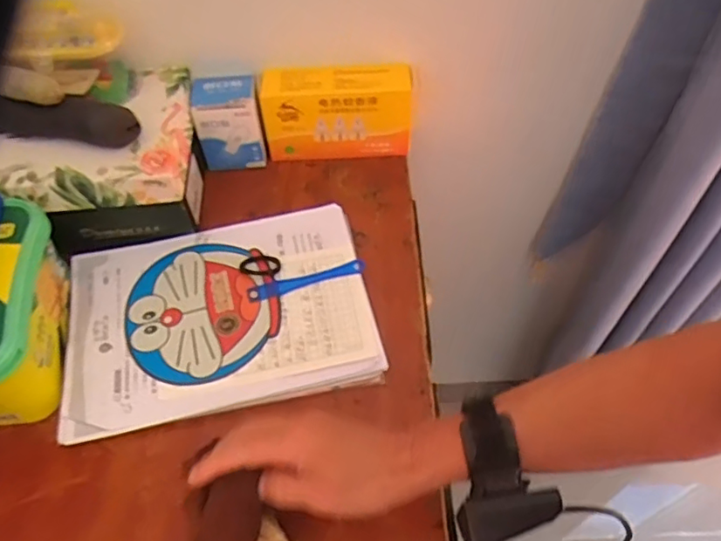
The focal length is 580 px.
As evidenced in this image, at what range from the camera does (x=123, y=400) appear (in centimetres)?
53.5

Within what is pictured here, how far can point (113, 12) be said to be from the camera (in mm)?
783

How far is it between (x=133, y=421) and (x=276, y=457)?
19.1cm

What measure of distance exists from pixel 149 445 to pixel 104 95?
0.380 meters

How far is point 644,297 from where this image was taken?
841 millimetres

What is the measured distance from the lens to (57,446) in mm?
522

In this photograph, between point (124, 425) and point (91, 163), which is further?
point (91, 163)

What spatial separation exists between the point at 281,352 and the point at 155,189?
0.207 metres

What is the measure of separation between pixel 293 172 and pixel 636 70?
0.426 meters

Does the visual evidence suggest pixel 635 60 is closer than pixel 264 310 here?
No

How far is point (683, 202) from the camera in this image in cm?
69.8

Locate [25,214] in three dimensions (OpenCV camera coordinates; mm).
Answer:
(-319, -54, 549)

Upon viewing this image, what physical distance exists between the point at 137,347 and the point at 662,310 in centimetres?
71.9

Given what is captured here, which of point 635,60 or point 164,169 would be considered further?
point 635,60

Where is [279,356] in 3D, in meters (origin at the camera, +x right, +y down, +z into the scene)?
(-0.078, 0.083, 0.558)

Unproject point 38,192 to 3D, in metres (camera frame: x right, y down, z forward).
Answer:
(-0.319, -0.077, 0.570)

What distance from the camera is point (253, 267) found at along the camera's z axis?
61.7 cm

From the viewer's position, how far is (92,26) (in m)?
0.586

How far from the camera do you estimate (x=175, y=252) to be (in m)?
0.634

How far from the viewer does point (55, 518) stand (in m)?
0.488

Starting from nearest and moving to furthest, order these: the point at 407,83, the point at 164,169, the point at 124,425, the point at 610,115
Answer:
the point at 124,425 → the point at 164,169 → the point at 407,83 → the point at 610,115

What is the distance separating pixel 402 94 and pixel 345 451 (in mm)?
422

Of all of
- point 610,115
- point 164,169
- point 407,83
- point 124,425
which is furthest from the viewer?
point 610,115
